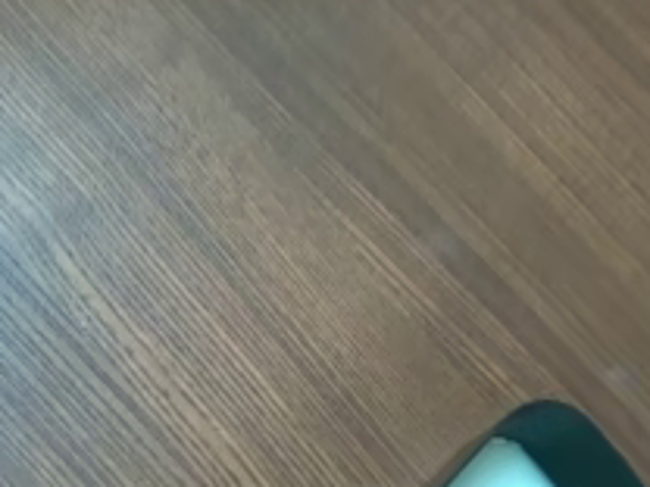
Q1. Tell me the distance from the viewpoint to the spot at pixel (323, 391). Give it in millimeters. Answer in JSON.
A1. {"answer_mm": 373}

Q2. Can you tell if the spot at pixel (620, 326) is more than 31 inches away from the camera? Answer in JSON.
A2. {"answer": false}

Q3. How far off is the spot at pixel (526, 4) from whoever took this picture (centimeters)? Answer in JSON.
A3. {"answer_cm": 46.1}

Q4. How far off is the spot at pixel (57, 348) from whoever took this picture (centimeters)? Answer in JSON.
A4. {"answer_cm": 34.7}

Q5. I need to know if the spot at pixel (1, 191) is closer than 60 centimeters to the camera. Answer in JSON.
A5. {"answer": true}

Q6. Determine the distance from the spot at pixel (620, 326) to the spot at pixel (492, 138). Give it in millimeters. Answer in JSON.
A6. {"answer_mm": 95}

